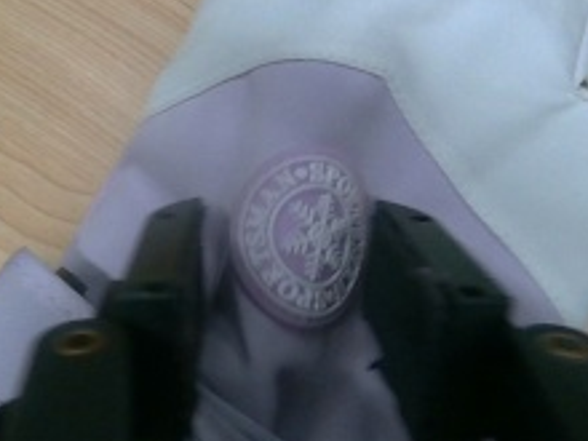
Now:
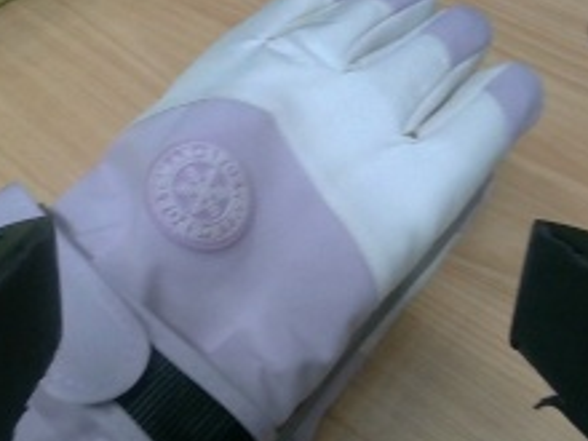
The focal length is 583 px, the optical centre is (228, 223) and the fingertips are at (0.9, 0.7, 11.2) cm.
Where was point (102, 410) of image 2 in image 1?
out of view
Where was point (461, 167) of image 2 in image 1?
out of view
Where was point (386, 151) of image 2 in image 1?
[553, 118]
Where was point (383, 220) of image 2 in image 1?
[565, 236]
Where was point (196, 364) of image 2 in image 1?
out of view
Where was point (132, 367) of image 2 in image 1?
out of view
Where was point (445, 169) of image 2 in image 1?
out of view
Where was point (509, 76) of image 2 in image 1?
out of view
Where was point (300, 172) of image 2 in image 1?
[429, 163]
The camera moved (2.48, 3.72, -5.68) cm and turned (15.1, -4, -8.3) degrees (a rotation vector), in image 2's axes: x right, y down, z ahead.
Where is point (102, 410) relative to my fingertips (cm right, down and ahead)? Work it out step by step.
In image 1: out of view, so can't triangulate
Depth ≈ 12.3 cm
Right of the camera = (x - centre x) · depth / focal length = (102 - 228) · 12.3 / 583 = -2.7 cm
Down from the camera = (y - centre y) · depth / focal length = (410 - 223) · 12.3 / 583 = 3.9 cm
From the fingertips = (right, down, depth) - fingertips = (-2.7, 3.9, 12.3) - (0.9, 0.7, 11.2) = (-3.6, 3.2, 1.1) cm
If I closed now, would that point be between the fingertips? no
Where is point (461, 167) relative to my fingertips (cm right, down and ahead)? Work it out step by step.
In image 1: out of view, so can't triangulate
Depth ≈ 15.7 cm
Right of the camera = (x - centre x) · depth / focal length = (461 - 228) · 15.7 / 583 = 6.3 cm
Down from the camera = (y - centre y) · depth / focal length = (167 - 223) · 15.7 / 583 = -1.5 cm
From the fingertips = (right, down, depth) - fingertips = (6.3, -1.5, 15.7) - (0.9, 0.7, 11.2) = (5.4, -2.2, 4.5) cm
If I closed now, would that point be between the fingertips? no
